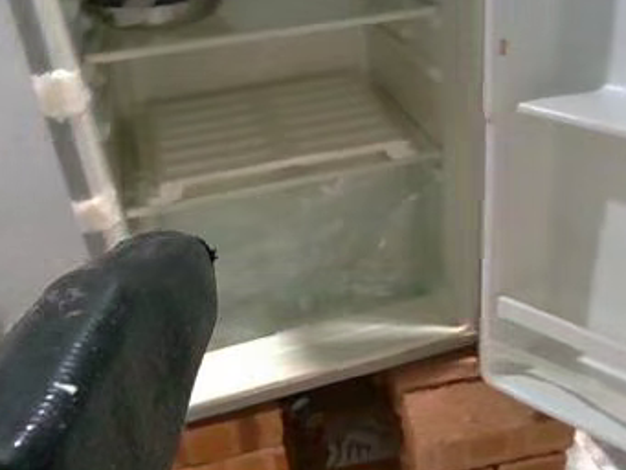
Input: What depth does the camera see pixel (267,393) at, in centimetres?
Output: The camera is 90.0cm from pixel (267,393).
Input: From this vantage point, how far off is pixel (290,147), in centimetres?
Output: Around 87.5cm.
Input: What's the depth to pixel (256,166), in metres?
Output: Close to 0.848m.
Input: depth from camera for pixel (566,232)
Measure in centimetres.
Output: Close to 71.1cm.
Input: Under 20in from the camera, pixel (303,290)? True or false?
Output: false
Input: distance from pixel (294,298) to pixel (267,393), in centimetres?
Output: Estimated: 12.5cm.
